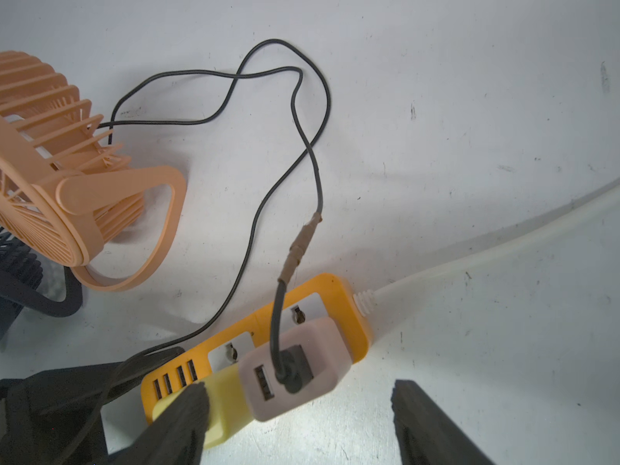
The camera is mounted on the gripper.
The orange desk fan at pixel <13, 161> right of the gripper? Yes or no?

no

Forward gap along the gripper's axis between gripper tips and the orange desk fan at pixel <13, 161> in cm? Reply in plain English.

Still 7.5 cm.

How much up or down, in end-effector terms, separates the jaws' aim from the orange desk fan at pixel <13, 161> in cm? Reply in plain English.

Around 6.2 cm up, I think.

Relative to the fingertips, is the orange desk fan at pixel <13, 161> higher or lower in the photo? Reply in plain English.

The orange desk fan at pixel <13, 161> is higher in the photo.

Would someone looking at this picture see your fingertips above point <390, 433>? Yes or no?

Yes.

